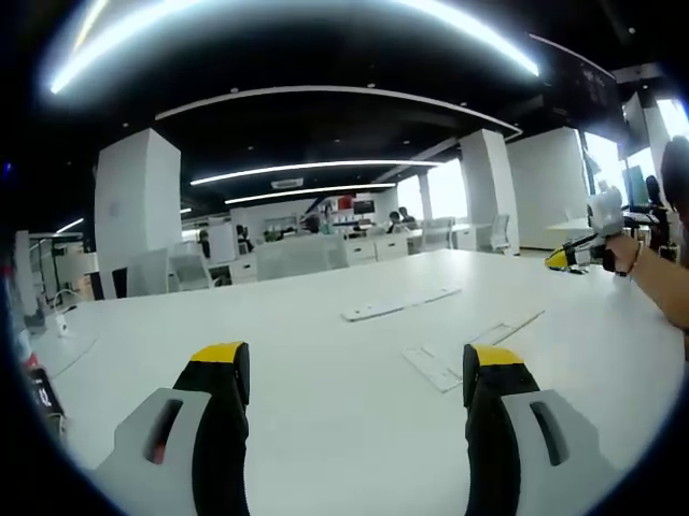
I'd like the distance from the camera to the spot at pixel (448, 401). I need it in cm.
approximately 20.7 cm

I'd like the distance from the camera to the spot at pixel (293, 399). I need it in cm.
approximately 25.3 cm

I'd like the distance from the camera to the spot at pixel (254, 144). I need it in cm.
approximately 358.5 cm

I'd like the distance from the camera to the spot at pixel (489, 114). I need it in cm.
approximately 299.1 cm

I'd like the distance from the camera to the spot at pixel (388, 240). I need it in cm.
approximately 285.9 cm

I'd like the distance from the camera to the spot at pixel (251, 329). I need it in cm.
approximately 54.0 cm

